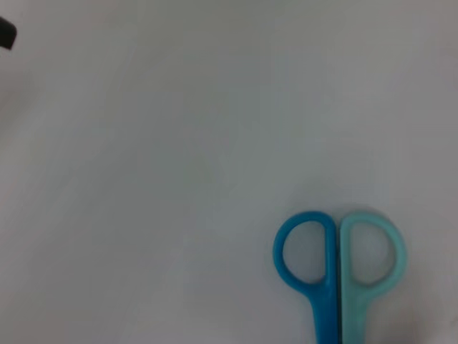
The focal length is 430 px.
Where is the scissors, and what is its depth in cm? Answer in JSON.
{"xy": [339, 299], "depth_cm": 18.1}
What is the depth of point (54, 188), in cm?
21.9
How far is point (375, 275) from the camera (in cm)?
18.1
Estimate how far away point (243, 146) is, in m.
0.197
